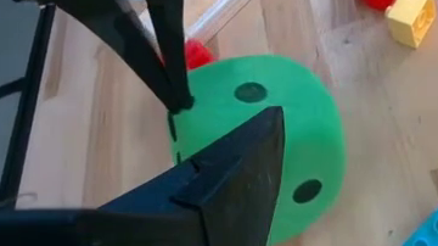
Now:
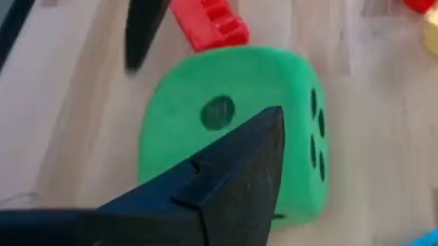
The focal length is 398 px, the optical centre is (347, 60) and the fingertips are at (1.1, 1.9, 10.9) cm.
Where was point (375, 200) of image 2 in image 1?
[380, 194]
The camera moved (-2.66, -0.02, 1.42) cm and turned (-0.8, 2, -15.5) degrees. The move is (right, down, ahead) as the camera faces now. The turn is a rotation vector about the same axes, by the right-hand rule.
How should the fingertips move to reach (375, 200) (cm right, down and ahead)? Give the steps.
Same point in image 1: (380, 194)
Lens distortion: small
With the camera's turn undone = (380, 194) rotated by (0.8, -2, 15.5) degrees = (330, 190)
Parallax in x = 330 - 375 = -45 px
Pixels from centre = 330 - 347 = -17 px
Depth = (focal length * move right - pixels from centre * move ahead) / parallax = (398 * (-2.66) - (-17) * 1.42) / (-45) = (-1058.68 - (-24.14)) / (-45) = -1034.54 / (-45) = 23.0 cm
Right of the camera = (x - centre x) * depth / focal length = (375 - 347) * 23.0 / 398 = 1.6 cm
Down from the camera = (y - centre y) * depth / focal length = (200 - 60) * 23.0 / 398 = 8.1 cm
Offset = (right, down, depth) - fingertips = (1.6, 8.1, 23.0) - (1.1, 1.9, 10.9) = (0.5, 6.2, 12.1) cm
If I closed now, would that point be between the fingertips? no
